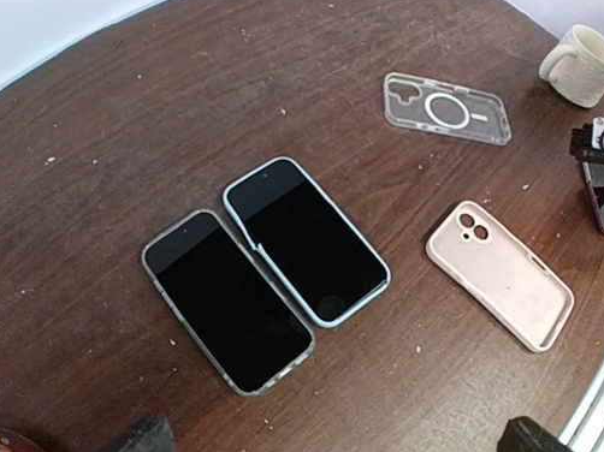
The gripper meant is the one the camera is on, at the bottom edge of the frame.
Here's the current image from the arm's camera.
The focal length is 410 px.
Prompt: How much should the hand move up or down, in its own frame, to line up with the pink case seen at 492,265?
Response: Down: 3.4 in.

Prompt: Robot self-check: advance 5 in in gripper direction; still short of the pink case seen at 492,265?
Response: Yep.

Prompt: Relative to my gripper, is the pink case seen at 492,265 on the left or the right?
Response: Right.

